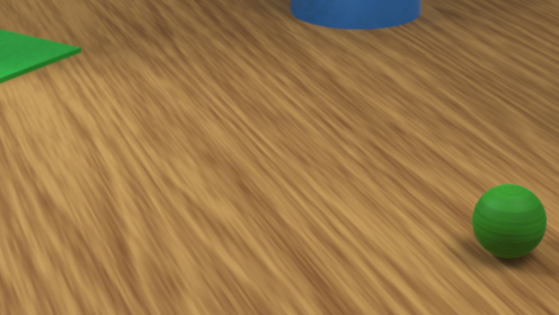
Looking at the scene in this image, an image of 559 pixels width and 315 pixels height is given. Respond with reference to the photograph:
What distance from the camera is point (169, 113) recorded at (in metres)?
0.605

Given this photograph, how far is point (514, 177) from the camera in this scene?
52.8cm

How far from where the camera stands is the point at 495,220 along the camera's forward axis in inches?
17.44

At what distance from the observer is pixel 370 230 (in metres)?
0.481

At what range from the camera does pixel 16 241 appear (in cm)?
47.6

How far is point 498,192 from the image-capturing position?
448mm
